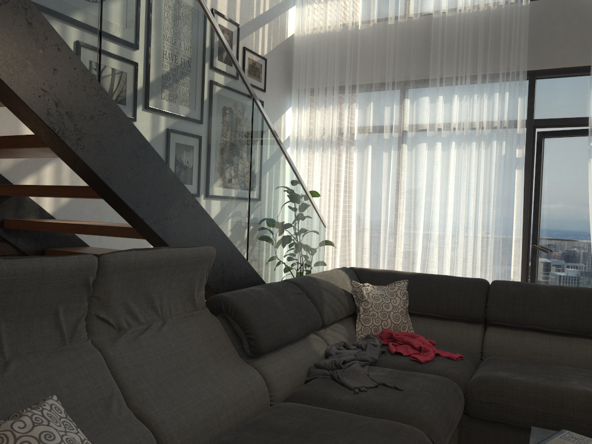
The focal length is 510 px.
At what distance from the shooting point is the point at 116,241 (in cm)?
349

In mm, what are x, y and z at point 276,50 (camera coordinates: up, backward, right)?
(1777, -5296, -200)

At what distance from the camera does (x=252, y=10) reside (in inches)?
191

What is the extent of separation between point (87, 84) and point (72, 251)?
55.0 inches

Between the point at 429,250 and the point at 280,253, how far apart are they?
2.27 meters

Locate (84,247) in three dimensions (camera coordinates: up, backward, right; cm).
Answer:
(-16, -317, -131)

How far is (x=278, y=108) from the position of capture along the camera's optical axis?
5395 millimetres

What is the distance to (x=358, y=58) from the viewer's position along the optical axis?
510cm

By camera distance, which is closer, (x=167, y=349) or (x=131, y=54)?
(x=167, y=349)

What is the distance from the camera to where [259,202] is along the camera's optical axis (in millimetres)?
2905

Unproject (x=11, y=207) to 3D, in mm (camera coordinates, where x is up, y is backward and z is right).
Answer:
(77, -2794, -1552)

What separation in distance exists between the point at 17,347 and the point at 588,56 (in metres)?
4.74

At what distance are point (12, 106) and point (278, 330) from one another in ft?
4.50

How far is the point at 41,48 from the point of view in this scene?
5.27 ft

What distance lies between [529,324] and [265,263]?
1550 mm

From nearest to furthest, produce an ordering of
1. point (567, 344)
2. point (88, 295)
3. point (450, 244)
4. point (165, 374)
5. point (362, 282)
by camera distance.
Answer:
point (88, 295) → point (165, 374) → point (567, 344) → point (362, 282) → point (450, 244)

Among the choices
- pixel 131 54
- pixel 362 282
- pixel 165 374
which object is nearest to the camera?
pixel 165 374

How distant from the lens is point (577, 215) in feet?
15.3

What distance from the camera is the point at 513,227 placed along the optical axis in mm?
4619

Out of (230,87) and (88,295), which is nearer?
(88,295)

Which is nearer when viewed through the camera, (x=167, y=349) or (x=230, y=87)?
(x=167, y=349)

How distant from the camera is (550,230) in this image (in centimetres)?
479

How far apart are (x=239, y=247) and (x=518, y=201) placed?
9.35ft
